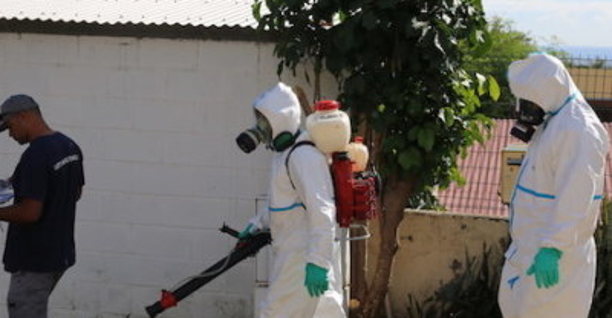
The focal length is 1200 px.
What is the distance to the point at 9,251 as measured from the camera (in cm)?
656

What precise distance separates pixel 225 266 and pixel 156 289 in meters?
1.38

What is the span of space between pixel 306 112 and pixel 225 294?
4.46 ft

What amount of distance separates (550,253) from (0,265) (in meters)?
4.26

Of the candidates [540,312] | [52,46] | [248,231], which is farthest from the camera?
[52,46]

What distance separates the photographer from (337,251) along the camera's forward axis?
6.78m

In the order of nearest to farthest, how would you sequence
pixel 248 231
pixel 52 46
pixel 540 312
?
pixel 540 312 < pixel 248 231 < pixel 52 46

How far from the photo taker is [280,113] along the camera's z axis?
642 centimetres

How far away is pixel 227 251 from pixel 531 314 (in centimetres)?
277

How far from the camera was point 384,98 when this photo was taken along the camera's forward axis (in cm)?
763

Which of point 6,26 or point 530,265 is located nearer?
point 530,265

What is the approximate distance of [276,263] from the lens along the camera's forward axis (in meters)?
6.48

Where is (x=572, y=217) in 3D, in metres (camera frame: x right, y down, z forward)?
(1.22, 0.27, 5.57)

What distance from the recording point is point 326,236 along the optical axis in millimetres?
6172

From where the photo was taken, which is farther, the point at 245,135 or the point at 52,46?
the point at 52,46

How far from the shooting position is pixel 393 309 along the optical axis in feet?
28.5

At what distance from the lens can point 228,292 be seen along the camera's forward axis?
26.7 ft

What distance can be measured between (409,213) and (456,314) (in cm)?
81

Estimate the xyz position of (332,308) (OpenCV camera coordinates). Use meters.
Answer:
(0.15, 0.81, 6.56)

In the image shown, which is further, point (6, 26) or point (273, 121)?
point (6, 26)

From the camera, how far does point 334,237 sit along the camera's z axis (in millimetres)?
6307

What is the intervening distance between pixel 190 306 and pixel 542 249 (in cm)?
326

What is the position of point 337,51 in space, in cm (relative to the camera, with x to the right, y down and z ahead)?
(19, -67, 750)
